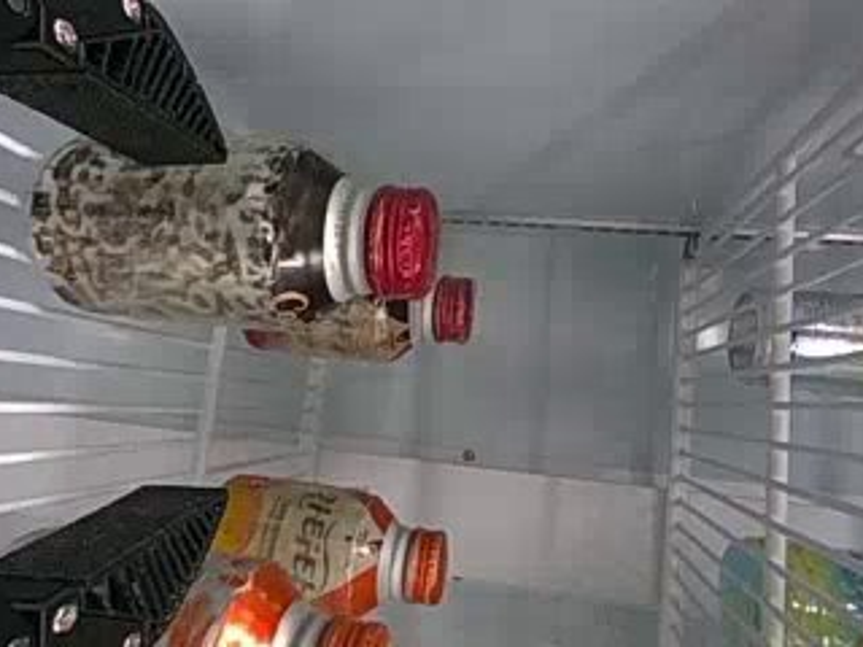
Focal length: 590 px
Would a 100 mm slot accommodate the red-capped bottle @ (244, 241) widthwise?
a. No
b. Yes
b
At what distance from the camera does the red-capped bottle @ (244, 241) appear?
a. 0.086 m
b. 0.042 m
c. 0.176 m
c
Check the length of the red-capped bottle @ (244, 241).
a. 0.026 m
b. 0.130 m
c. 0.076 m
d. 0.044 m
b
